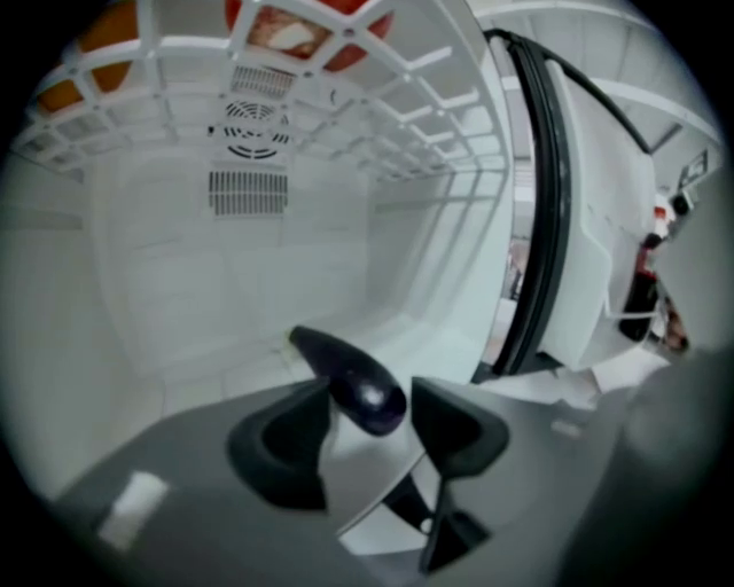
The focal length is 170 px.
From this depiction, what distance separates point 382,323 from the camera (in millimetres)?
241

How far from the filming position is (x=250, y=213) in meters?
0.154

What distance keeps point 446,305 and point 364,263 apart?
0.144 m

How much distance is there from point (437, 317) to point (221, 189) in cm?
29.0

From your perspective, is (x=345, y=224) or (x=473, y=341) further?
(x=345, y=224)

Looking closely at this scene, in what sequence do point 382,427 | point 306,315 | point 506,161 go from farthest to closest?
point 306,315, point 506,161, point 382,427

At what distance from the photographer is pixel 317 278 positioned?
22.9 centimetres

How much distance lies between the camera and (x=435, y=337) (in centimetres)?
21.1

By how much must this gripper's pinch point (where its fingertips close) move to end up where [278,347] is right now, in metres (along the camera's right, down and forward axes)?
(-0.113, 0.010, 0.072)

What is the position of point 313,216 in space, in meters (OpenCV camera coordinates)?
(-0.070, -0.099, 0.205)

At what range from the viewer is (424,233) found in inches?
8.13

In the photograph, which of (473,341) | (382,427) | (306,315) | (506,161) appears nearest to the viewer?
(382,427)

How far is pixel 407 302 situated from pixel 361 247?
0.112 m

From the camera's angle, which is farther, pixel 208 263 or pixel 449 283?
pixel 449 283

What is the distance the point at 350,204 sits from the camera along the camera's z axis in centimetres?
23.7

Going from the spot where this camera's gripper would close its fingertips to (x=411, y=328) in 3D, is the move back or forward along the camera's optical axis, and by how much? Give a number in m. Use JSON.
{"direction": "forward", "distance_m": 0.121}

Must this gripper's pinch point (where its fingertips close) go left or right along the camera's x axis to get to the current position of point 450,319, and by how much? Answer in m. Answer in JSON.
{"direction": "right", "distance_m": 0.096}

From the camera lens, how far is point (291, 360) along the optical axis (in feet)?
0.540

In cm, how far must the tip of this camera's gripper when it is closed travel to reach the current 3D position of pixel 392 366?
5.8

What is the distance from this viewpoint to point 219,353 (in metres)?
0.154

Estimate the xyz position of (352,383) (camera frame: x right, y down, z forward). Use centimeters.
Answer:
(-1.0, 5.4, 9.6)

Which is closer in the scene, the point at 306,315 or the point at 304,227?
the point at 304,227

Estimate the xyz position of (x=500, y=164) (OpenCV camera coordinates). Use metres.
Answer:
(0.134, -0.132, 0.126)

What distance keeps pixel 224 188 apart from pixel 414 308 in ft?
0.894

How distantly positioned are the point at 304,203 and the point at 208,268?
0.132 meters

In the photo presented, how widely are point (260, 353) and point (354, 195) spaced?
0.806 ft

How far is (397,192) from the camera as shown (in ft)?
0.715
